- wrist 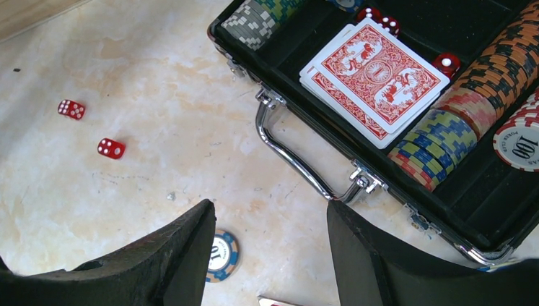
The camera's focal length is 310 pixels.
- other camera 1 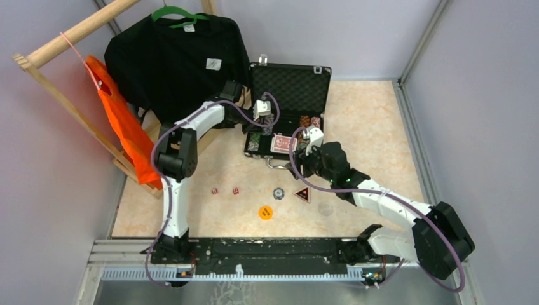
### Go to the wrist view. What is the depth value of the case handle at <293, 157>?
26.6 cm, roughly.

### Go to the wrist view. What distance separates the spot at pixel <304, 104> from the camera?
The camera is 25.6 cm from the spot at pixel <304, 104>.

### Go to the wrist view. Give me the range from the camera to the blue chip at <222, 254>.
Its depth is about 26.1 cm.

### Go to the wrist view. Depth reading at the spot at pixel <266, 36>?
Estimated at 28.1 cm.

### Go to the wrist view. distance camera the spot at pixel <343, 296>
That's 11.2 cm.

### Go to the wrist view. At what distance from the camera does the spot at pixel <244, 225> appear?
Around 26.9 cm.

